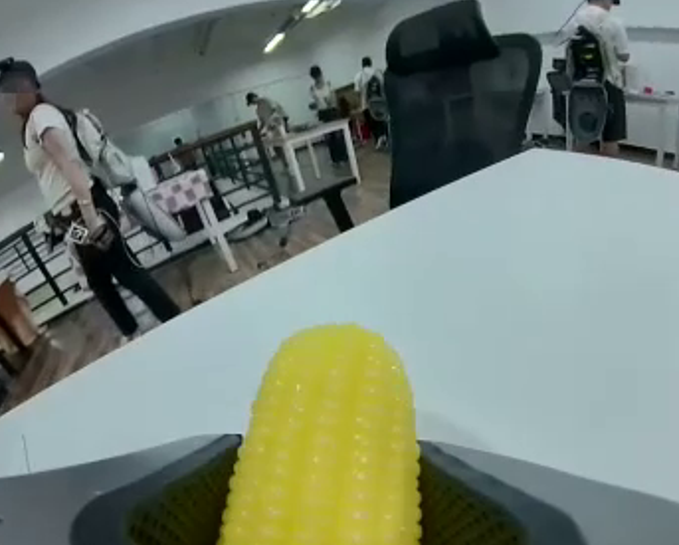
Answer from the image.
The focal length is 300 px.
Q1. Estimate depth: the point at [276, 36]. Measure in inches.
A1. Maybe 174.8 in.

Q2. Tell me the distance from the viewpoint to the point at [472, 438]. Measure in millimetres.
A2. Roughly 109 mm from the viewpoint.

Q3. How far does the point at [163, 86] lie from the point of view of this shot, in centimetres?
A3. It's about 407.4 cm away.

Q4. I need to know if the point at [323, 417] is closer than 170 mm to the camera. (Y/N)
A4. Y

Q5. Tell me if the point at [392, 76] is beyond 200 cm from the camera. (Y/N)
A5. N

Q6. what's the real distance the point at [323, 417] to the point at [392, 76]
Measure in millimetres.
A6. Approximately 1047 mm.

